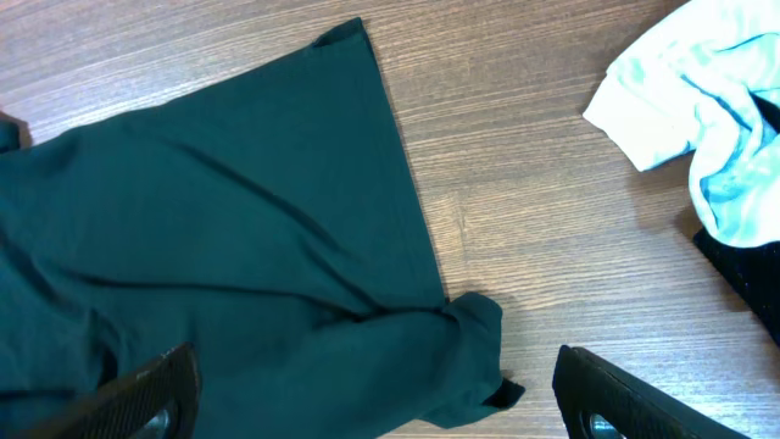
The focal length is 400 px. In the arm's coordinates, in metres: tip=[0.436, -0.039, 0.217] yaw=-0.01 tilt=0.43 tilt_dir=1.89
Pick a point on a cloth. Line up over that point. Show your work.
Cloth: at (673, 107)
Going straight down, the gripper lands at: (429, 257)
Error right in the image: about 0.158 m
Error up in the image: about 0.104 m
Image right, in the arm's axes = (cos(yaw), sin(yaw)) = (cos(-0.01), sin(-0.01)) = (1.000, -0.010)
Image up, in the arm's axes = (-sin(yaw), cos(yaw)) = (0.010, 1.000)
Move = error right * image right + error up * image up = 0.158 * (1.000, -0.010) + 0.104 * (0.010, 1.000) = (0.159, 0.102) m
New position = tip + move = (0.436, -0.039) + (0.159, 0.102) = (0.595, 0.063) m
Distance to move = sqrt(0.159^2 + 0.102^2) = 0.189 m
Already lined up (within 0.02 m)? 0.189 >= 0.02, so no
